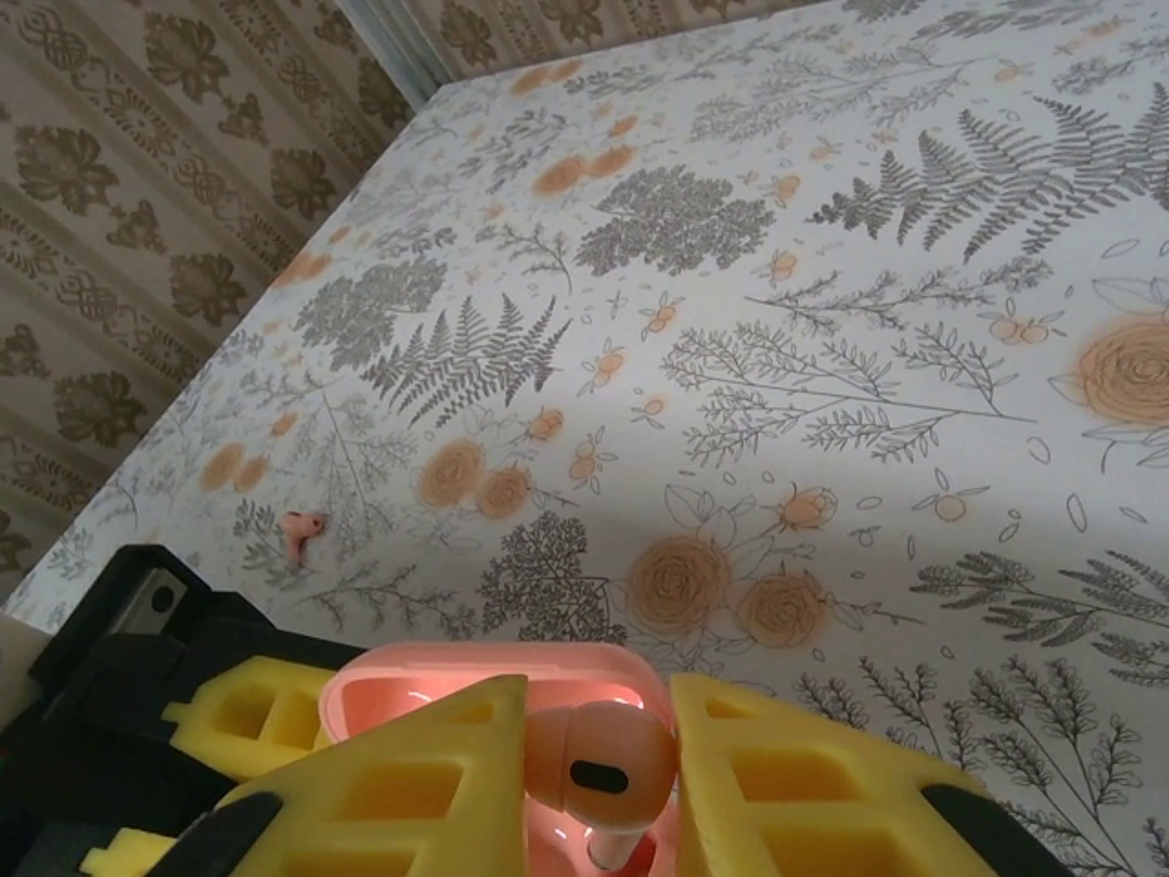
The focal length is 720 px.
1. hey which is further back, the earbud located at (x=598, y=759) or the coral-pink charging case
the coral-pink charging case
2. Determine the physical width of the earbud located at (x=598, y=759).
approximately 0.018 meters
